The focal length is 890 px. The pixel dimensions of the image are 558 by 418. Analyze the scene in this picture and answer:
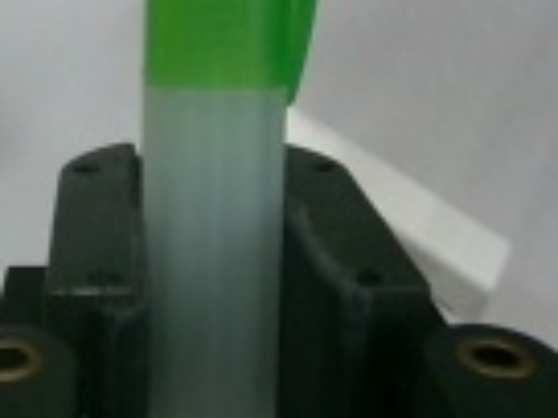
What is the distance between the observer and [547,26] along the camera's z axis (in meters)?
0.341

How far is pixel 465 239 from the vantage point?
0.856ft

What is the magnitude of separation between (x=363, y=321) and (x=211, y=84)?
24 mm

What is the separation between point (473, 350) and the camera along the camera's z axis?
77 mm

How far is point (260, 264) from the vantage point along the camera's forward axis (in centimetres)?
8.6

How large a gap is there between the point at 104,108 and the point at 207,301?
7.57 inches

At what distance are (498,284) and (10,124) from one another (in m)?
0.154

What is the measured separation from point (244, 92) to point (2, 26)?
0.696ft

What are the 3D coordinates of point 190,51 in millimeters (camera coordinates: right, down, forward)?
(-8, -14, 80)

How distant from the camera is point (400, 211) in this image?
258mm

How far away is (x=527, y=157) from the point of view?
309 mm

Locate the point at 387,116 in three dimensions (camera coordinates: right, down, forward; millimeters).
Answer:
(34, -31, 300)

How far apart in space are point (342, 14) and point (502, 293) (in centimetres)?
10.7

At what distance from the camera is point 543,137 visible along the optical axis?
0.315m

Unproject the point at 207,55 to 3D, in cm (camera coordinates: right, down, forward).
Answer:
(-0.7, -1.4, 8.0)

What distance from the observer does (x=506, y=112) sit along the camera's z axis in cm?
31.6

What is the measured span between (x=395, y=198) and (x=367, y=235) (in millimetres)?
173

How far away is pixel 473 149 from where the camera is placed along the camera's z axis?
30.4 centimetres
